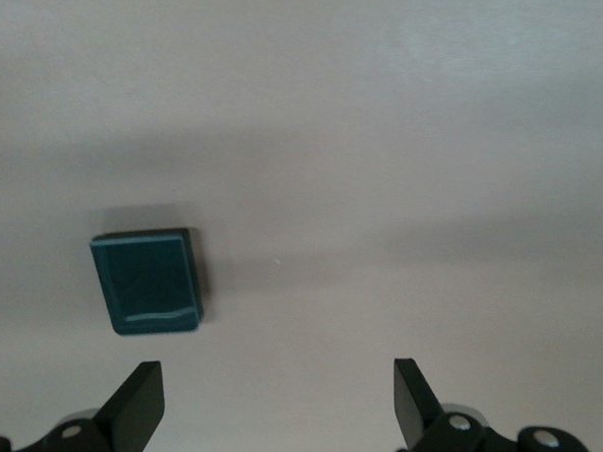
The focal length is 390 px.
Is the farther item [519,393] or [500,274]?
[519,393]

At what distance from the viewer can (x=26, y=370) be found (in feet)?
1.129

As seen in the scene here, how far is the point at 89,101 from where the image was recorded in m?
0.270

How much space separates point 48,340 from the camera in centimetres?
33.4

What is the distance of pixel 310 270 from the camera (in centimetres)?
30.8

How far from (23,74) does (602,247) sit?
436mm

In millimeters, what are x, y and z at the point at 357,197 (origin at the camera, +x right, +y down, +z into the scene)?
(41, -21, 288)

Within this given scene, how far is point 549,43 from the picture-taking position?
252 mm

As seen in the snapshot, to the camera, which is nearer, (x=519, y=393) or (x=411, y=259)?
(x=411, y=259)

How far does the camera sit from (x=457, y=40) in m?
0.253

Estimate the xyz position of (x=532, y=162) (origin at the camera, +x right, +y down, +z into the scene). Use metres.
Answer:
(0.164, -0.046, 0.276)

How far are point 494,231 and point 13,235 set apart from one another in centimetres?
36.9

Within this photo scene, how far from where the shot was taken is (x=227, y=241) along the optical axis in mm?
302

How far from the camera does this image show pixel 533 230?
29.2 centimetres

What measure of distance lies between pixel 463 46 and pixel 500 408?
11.94 inches

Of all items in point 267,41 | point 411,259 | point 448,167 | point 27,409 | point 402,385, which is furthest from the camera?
point 27,409

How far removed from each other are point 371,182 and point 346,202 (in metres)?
0.024

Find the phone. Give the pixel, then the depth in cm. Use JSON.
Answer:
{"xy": [146, 282], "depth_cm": 29.6}
